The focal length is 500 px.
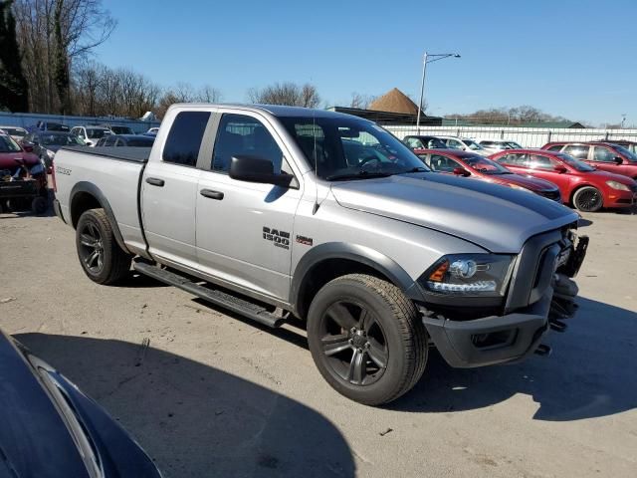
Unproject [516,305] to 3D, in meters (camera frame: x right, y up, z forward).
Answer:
(1.16, -0.39, 2.91)

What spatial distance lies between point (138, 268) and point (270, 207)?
1942 millimetres

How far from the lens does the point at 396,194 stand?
333 cm

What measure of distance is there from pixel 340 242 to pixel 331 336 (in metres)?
0.70

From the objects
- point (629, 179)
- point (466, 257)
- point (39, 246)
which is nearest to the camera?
point (466, 257)

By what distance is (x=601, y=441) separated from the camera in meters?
3.08

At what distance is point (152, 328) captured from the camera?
14.6ft

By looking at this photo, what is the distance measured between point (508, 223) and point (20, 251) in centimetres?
680

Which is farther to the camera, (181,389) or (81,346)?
(81,346)

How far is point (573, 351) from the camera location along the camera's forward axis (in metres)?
4.38

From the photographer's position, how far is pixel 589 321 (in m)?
5.14

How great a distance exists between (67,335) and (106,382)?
3.38ft

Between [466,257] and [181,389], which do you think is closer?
[466,257]

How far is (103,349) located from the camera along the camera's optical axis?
4.01 meters

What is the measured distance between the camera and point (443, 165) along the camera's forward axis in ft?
40.1

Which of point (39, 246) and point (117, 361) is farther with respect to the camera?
point (39, 246)

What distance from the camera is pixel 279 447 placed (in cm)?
286

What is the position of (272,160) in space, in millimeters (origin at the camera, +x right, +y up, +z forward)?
(-361, 609, 3859)

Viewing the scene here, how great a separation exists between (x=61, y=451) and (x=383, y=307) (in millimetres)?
1942

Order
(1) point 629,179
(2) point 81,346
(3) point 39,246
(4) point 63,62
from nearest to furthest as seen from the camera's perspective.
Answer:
1. (2) point 81,346
2. (3) point 39,246
3. (1) point 629,179
4. (4) point 63,62

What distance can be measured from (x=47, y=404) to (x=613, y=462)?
9.83ft

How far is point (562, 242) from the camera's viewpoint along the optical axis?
335 centimetres

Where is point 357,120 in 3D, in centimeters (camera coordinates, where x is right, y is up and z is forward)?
(37, 112, 470)
